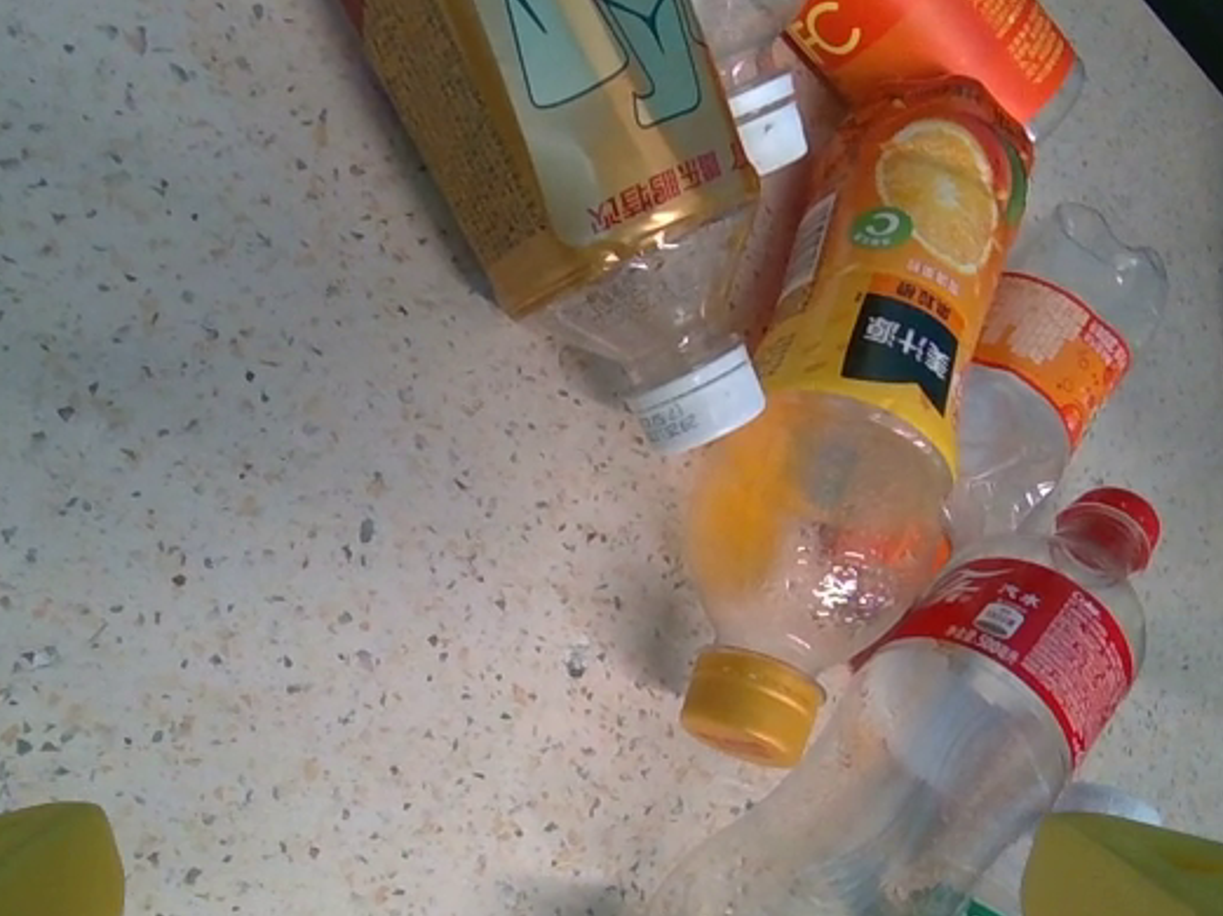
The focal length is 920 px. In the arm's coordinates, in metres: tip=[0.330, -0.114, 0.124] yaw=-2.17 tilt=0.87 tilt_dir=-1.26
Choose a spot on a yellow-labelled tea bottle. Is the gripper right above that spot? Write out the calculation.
Yellow-labelled tea bottle: pixel (545, 102)
Where the gripper would land: (248, 768)
Offset right in the picture ≈ 0.033 m
Offset up in the picture ≈ 0.129 m
Picture right, in the arm's axes = (cos(yaw), sin(yaw)) = (cos(-2.17), sin(-2.17)) = (-0.564, -0.826)
Picture up, in the arm's axes = (-sin(yaw), cos(yaw)) = (0.826, -0.564)
Move = offset right × picture right + offset up × picture up = 0.033 × (-0.564, -0.826) + 0.129 × (0.826, -0.564) = (0.088, -0.100) m
New position = tip + move = (0.330, -0.114) + (0.088, -0.100) = (0.418, -0.214) m
Distance to move = √(0.088² + (-0.100)²) = 0.133 m
Lined up (within 0.02 m)? 0.133 ≥ 0.02, so no
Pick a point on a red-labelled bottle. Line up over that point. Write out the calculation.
Red-labelled bottle: pixel (1003, 665)
Where the gripper would land: (248, 768)
Offset right in the picture ≈ 0.183 m
Offset up in the picture ≈ 0.022 m
Picture right, in the arm's axes = (cos(yaw), sin(yaw)) = (cos(-2.17), sin(-2.17)) = (-0.564, -0.826)
Picture up, in the arm's axes = (-sin(yaw), cos(yaw)) = (0.826, -0.564)
Move = offset right × picture right + offset up × picture up = 0.183 × (-0.564, -0.826) + 0.022 × (0.826, -0.564) = (-0.085, -0.164) m
New position = tip + move = (0.330, -0.114) + (-0.085, -0.164) = (0.245, -0.278) m
Distance to move = √((-0.085)² + (-0.164)²) = 0.185 m
Already lined up (within 0.02 m)? 0.185 ≥ 0.02, so no
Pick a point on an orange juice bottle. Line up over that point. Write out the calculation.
Orange juice bottle: pixel (853, 428)
Where the gripper would land: (248, 768)
Offset right in the picture ≈ 0.120 m
Offset up in the picture ≈ 0.077 m
Picture right, in the arm's axes = (cos(yaw), sin(yaw)) = (cos(-2.17), sin(-2.17)) = (-0.564, -0.826)
Picture up, in the arm's axes = (-sin(yaw), cos(yaw)) = (0.826, -0.564)
Move = offset right × picture right + offset up × picture up = 0.120 × (-0.564, -0.826) + 0.077 × (0.826, -0.564) = (-0.004, -0.143) m
New position = tip + move = (0.330, -0.114) + (-0.004, -0.143) = (0.326, -0.257) m
Distance to move = √((-0.004)² + (-0.143)²) = 0.143 m
Already lined up (within 0.02 m)? 0.143 ≥ 0.02, so no
